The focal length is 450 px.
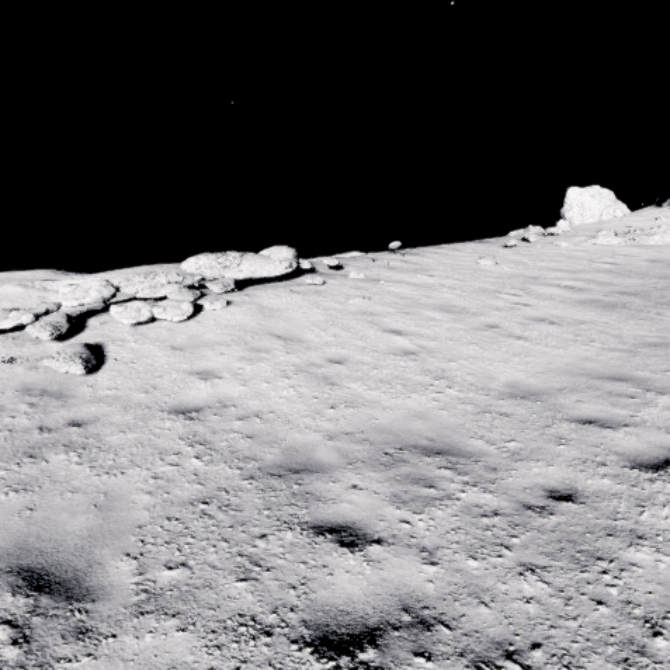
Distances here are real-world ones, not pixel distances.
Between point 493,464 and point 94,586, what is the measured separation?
412cm

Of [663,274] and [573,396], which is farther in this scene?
[663,274]

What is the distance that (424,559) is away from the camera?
3.82 m

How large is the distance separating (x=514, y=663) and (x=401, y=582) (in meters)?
0.90

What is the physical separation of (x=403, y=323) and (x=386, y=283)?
336 centimetres

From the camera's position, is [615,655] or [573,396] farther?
[573,396]

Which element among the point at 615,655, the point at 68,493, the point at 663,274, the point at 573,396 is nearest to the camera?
the point at 615,655

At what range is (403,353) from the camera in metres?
8.59

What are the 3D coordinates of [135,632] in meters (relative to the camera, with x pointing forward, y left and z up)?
(3.05, 1.36, -2.02)

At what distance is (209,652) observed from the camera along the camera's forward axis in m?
2.94

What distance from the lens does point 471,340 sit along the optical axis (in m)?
9.40

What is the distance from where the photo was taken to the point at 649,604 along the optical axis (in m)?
3.45

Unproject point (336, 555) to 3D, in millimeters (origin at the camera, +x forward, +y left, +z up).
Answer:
(3833, -3, -1852)

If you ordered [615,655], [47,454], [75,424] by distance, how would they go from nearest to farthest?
1. [615,655]
2. [47,454]
3. [75,424]

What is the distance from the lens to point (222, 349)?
8342 millimetres

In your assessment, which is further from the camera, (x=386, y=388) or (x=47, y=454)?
(x=386, y=388)

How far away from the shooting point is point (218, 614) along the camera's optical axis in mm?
3221

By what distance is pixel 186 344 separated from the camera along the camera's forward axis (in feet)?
27.9

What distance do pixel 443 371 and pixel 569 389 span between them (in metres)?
1.97

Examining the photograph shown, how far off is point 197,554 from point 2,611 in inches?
53.8

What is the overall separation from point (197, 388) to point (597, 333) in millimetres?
8441

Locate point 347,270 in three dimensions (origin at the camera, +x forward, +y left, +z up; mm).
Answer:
(15074, -395, 2176)

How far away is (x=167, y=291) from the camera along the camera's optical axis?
10.9 m
